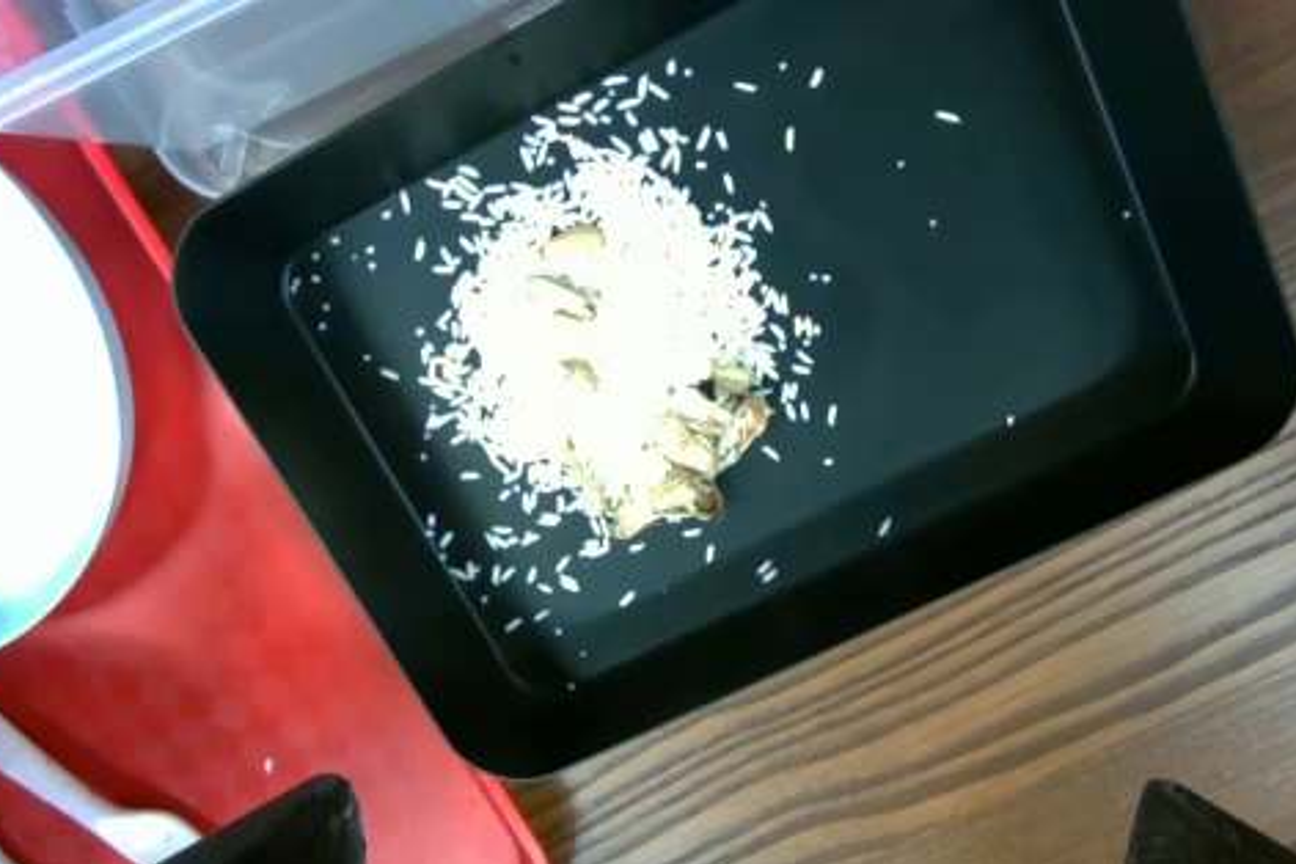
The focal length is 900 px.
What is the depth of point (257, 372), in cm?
25.6
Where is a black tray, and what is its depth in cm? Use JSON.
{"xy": [1060, 361], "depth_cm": 27.7}
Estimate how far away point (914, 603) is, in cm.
26.1
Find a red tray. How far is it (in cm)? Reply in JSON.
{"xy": [204, 683], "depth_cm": 30.6}
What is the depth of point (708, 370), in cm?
27.2
